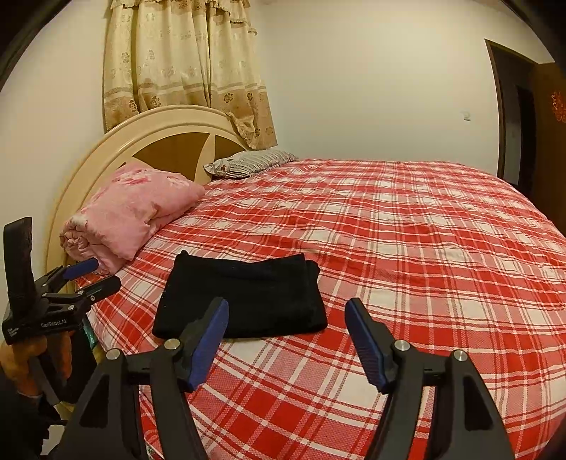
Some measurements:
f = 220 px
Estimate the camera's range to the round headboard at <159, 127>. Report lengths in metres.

About 0.908m from the camera.

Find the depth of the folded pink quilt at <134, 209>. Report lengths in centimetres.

Around 55.3cm.

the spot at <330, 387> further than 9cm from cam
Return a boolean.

True

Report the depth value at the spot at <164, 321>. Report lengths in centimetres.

The depth is 30.1cm.

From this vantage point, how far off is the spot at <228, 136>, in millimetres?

1375mm from the camera.

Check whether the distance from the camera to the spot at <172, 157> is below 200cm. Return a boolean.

True

